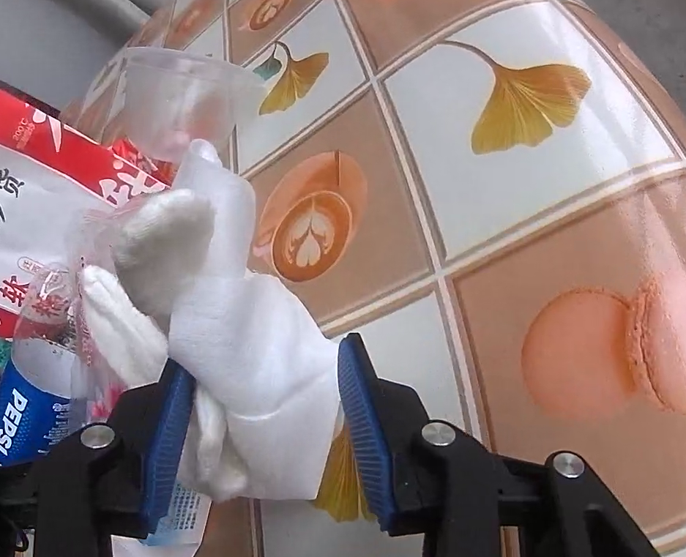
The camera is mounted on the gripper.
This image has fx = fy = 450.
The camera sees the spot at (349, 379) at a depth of eleven centimetres.
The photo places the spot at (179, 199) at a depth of nine centimetres.
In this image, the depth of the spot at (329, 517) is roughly fifteen centimetres.
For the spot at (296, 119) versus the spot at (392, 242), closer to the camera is the spot at (392, 242).
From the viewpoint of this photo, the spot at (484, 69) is sixteen centimetres away.
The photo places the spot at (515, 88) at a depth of fifteen centimetres.
